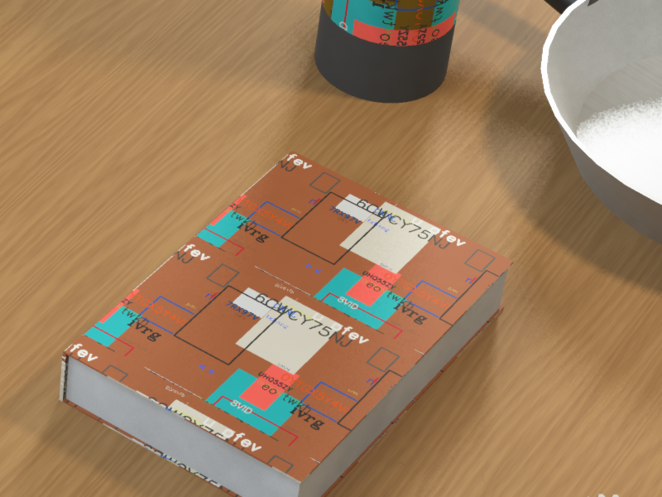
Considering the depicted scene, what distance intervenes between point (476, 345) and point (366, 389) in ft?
0.327

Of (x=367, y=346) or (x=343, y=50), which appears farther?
(x=343, y=50)

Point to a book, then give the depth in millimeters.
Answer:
[285,334], 1278 millimeters

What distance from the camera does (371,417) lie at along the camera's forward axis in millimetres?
1257

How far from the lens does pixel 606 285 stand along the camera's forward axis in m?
1.383

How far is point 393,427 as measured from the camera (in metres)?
1.285

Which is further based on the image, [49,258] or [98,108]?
[98,108]

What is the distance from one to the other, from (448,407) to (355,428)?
74 mm

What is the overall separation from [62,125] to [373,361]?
0.851 ft

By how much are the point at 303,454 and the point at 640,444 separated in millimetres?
182

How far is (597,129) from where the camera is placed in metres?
1.476

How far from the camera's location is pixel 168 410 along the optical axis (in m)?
1.231

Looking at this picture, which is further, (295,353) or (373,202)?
(373,202)

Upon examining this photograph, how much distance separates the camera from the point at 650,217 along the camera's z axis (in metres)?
1.390

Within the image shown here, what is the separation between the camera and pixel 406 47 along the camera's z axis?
1454 millimetres

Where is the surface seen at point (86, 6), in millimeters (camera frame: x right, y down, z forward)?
(-140, -138, 1514)

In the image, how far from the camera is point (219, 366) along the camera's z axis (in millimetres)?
1256

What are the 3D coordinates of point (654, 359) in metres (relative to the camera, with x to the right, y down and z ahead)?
(0.164, 0.056, 1.344)
